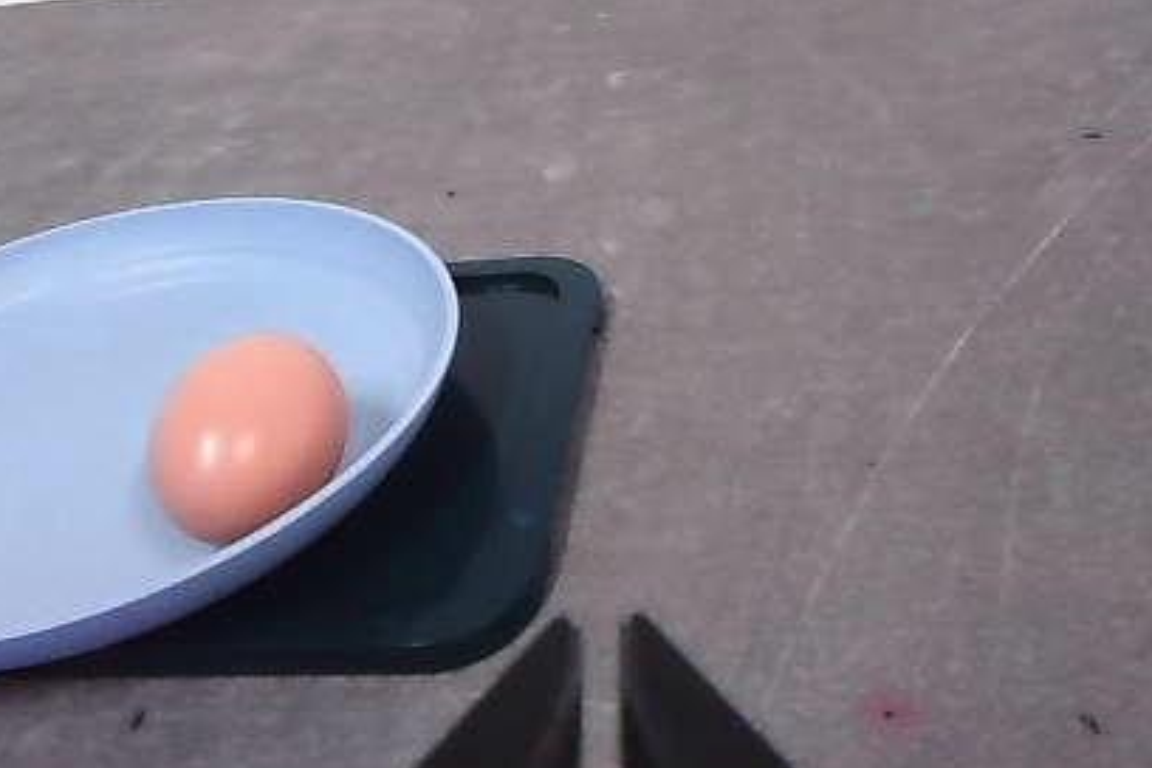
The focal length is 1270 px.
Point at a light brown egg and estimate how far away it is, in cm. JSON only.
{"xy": [247, 436], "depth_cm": 28.9}
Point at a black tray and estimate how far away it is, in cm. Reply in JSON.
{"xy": [430, 577], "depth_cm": 29.4}
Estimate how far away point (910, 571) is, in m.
0.285
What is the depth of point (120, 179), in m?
0.518
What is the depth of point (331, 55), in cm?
60.8
